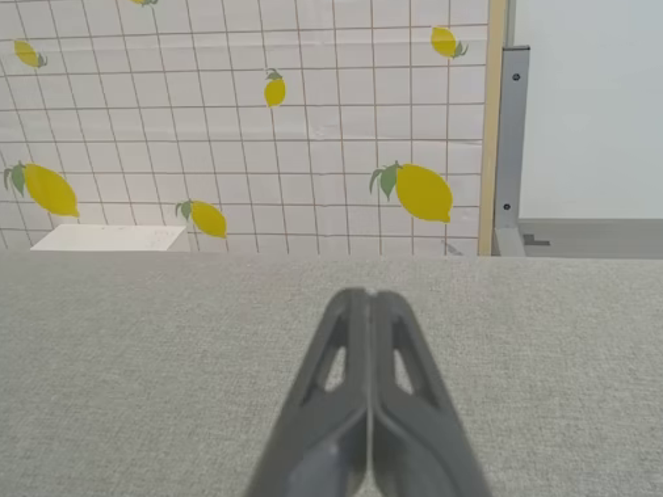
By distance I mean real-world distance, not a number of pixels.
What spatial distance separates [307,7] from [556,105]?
421mm

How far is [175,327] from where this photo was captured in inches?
14.74

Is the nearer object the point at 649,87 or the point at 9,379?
the point at 9,379

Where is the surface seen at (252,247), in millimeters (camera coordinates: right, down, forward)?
(-121, -2, 1023)

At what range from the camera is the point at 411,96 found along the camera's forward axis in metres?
0.869

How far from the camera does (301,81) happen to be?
0.886m

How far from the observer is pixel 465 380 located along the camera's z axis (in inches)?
12.26

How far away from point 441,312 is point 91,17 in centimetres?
74.4

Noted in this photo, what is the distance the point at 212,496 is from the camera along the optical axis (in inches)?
10.21

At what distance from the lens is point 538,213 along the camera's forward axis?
1.089 m

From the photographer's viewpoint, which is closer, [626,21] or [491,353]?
[491,353]

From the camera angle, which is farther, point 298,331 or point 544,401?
point 298,331

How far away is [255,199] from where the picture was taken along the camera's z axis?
983mm

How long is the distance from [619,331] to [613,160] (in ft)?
2.507

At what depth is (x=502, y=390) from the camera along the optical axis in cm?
30.5

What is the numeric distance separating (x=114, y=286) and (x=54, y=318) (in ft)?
0.151

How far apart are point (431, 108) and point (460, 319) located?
55.9 cm

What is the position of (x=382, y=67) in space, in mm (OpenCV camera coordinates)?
(69, -239, 857)

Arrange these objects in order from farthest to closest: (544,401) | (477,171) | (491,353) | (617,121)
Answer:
(617,121), (477,171), (491,353), (544,401)

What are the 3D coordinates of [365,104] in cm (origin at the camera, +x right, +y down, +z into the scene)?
(4.8, -19.7, 88.5)

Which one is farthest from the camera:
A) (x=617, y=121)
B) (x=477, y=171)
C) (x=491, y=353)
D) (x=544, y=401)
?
(x=617, y=121)

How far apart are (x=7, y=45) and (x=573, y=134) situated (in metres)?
0.856

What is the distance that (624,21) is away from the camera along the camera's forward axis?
925 mm
